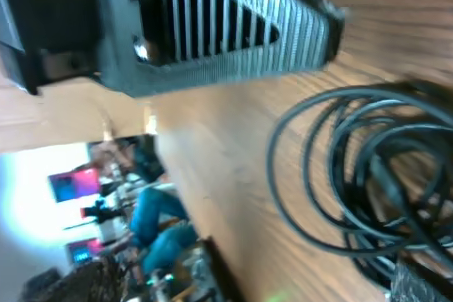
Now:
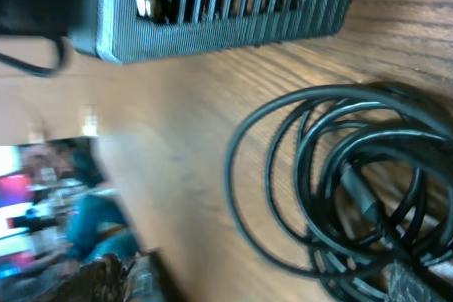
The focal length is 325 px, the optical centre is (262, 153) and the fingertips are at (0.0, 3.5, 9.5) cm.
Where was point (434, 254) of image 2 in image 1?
[452, 236]
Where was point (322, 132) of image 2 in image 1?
[354, 126]
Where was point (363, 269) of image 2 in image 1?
[390, 248]
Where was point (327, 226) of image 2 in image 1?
[359, 211]
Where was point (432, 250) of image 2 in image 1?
[450, 233]
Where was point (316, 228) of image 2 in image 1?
[349, 212]
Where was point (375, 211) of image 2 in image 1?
[401, 197]
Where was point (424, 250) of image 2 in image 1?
[443, 233]
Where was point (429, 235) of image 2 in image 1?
[449, 219]
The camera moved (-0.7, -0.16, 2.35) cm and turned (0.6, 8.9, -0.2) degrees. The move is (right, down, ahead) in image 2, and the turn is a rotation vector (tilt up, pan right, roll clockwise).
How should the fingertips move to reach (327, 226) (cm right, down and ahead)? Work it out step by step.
Same point in image 1: (359, 211)
Lens distortion: small
Corrected for the turn = (359, 211) rotated by (-0.6, -8.9, 0.2) degrees = (306, 213)
Disparity in x = 306 - 327 = -21 px
Pixels from centre = 306 - 262 = 44 px
Depth = (focal length * move right - pixels from centre * move ahead) / disparity = (325 * (-0.7) - 44 * 2.35) / (-21) = (-227.5 - 103.4) / (-21) = -330.9 / (-21) = 15.8 cm
Right of the camera = (x - centre x) * depth / focal length = (327 - 262) * 15.8 / 325 = 3.2 cm
Down from the camera = (y - centre y) * depth / focal length = (226 - 153) * 15.8 / 325 = 3.5 cm
From the fingertips = (right, down, depth) - fingertips = (3.2, 3.5, 15.8) - (0.0, 3.5, 9.5) = (3.2, 0.0, 6.3) cm
Would the fingertips close on that exact spot? no
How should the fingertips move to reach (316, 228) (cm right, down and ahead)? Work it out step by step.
Same point in image 1: (349, 212)
Lens distortion: small
Corrected for the turn = (349, 212) rotated by (-0.6, -8.9, 0.2) degrees = (297, 214)
Disparity in x = 297 - 316 = -19 px
Pixels from centre = 297 - 262 = 35 px
Depth = (focal length * move right - pixels from centre * move ahead) / disparity = (325 * (-0.7) - 35 * 2.35) / (-19) = (-227.5 - 82.25) / (-19) = -309.75 / (-19) = 16.3 cm
Right of the camera = (x - centre x) * depth / focal length = (316 - 262) * 16.3 / 325 = 2.7 cm
Down from the camera = (y - centre y) * depth / focal length = (228 - 153) * 16.3 / 325 = 3.8 cm
From the fingertips = (right, down, depth) - fingertips = (2.7, 3.8, 16.3) - (0.0, 3.5, 9.5) = (2.7, 0.3, 6.8) cm
Would the fingertips close on that exact spot? no
